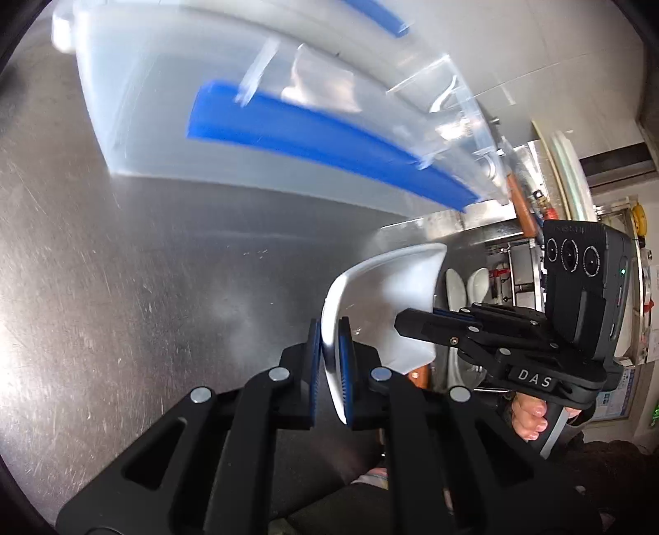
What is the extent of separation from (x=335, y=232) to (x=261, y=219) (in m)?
0.09

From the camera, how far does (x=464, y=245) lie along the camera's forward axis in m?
0.50

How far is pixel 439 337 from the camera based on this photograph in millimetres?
147

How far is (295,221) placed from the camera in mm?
251

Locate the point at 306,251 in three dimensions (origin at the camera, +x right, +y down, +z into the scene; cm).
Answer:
(-2.4, -1.3, 25.5)

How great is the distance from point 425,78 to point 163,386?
54.5cm

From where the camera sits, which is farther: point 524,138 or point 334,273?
point 524,138

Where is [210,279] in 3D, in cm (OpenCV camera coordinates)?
(-9.6, 1.2, 18.9)

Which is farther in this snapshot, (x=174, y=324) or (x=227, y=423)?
(x=174, y=324)

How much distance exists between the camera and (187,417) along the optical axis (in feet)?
0.18

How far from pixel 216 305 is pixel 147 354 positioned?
73mm

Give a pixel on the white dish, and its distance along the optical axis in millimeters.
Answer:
(383, 296), 158 millimeters

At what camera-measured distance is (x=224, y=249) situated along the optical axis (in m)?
0.20

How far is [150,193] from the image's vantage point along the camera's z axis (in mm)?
152

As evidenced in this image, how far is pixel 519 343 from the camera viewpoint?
0.12m

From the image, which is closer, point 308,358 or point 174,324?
point 308,358

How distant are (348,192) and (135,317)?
259 millimetres

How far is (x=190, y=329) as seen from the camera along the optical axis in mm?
166
